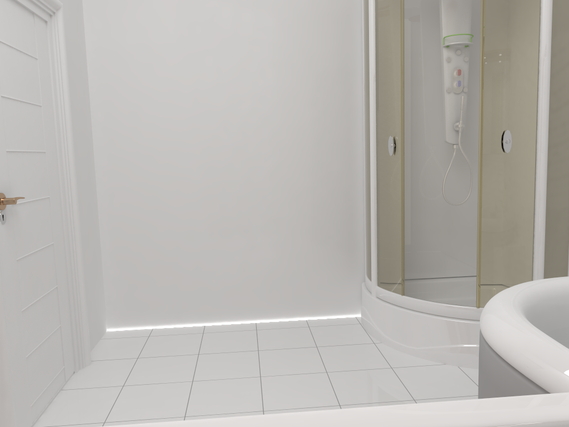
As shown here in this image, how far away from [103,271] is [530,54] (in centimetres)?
268

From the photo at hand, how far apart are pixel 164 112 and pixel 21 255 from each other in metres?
1.35

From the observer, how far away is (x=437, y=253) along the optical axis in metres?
3.28

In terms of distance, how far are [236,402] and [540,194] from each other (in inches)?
67.6

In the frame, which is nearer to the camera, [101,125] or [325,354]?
[325,354]

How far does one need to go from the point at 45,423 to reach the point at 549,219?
2462 millimetres

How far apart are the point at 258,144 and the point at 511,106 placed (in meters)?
1.47

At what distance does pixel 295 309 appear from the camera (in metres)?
3.27

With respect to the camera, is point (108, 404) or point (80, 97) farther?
point (80, 97)

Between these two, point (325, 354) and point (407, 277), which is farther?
point (407, 277)

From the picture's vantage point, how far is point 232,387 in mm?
2344

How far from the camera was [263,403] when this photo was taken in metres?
2.18

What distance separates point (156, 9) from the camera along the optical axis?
2.98m

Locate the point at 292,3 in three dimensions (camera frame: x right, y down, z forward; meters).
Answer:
(0.05, -1.29, 3.04)

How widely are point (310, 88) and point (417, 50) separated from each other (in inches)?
28.4

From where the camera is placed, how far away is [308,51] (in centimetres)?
308

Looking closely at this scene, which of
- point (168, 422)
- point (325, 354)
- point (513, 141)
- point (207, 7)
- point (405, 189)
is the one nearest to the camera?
point (168, 422)

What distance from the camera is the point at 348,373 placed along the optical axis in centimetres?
245

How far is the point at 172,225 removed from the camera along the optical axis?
313 cm

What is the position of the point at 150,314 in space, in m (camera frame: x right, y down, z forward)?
(-0.87, 0.66, 3.19)

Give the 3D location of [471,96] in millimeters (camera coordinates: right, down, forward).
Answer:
(1206, -754, 3178)

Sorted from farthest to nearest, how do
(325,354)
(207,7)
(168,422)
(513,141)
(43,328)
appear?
(207,7), (325,354), (513,141), (43,328), (168,422)

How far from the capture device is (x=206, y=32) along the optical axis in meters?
3.02
